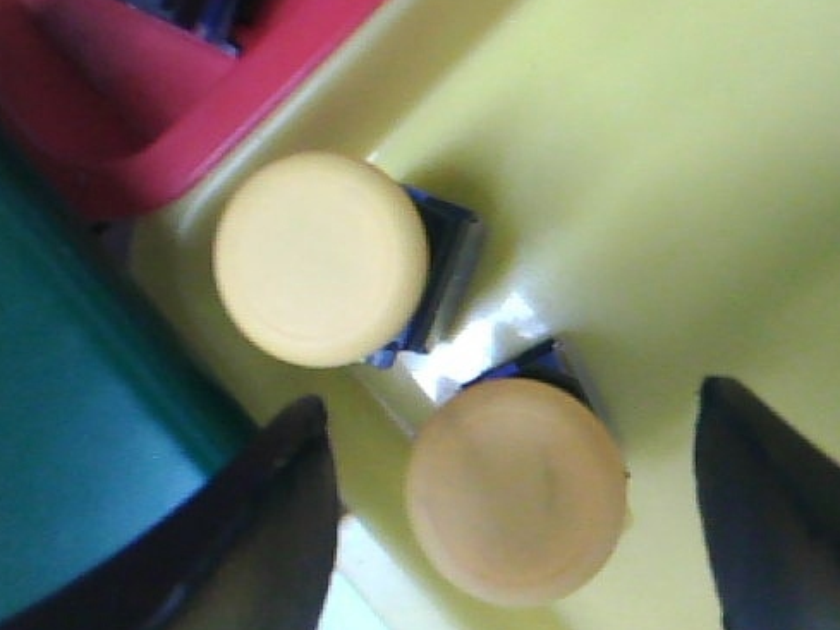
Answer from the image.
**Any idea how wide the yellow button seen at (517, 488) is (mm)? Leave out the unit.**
36

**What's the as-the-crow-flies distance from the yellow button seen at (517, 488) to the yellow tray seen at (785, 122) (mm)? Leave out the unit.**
119

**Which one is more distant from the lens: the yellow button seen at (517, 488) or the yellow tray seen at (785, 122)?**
yellow tray

